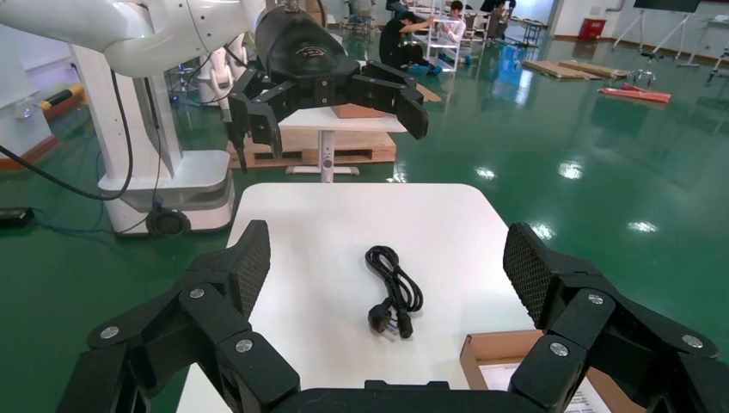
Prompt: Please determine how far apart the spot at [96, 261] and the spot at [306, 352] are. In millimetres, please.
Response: 1685

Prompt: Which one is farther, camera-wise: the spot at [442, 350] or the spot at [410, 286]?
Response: spot at [410, 286]

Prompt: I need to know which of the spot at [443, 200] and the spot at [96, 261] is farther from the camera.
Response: spot at [96, 261]

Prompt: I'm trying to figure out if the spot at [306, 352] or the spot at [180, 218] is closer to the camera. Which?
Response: spot at [306, 352]

